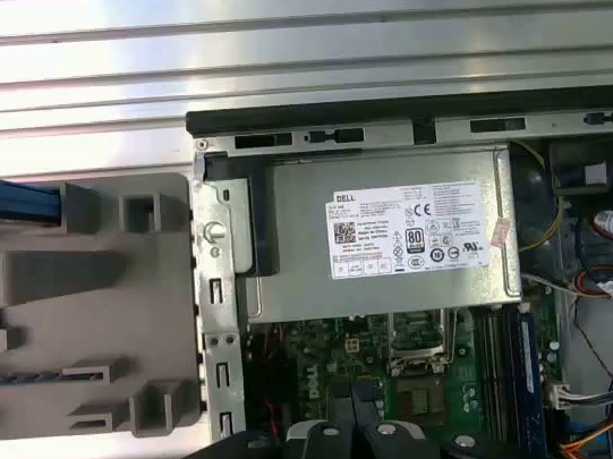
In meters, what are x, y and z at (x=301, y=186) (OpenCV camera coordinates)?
(-0.002, -0.021, 0.220)

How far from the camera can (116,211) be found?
37.5 cm

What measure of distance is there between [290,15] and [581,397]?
1.250ft

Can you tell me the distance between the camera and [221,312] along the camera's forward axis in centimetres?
20.6

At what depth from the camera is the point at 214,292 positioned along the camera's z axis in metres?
0.21

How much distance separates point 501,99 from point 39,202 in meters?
0.30

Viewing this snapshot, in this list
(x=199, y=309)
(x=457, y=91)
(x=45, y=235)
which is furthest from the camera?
(x=457, y=91)

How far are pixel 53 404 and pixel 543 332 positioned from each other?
0.40m

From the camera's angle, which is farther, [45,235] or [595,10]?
[595,10]

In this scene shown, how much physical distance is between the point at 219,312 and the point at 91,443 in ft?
0.84

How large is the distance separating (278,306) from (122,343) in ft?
0.69

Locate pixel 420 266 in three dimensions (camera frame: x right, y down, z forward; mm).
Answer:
(56, 18, 218)

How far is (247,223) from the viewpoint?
8.21 inches

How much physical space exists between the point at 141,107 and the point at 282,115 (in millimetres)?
222

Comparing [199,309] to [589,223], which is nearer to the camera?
[199,309]

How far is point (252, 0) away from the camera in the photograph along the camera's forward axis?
0.39m

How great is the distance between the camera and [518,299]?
21.7cm

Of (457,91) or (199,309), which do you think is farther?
(457,91)

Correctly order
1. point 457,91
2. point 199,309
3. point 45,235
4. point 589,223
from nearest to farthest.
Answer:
point 199,309
point 589,223
point 45,235
point 457,91

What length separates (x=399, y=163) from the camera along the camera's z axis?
0.721ft

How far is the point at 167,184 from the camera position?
0.38 meters

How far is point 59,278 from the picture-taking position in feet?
0.95

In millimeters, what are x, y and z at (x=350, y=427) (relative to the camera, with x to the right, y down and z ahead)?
(11, 51, 115)
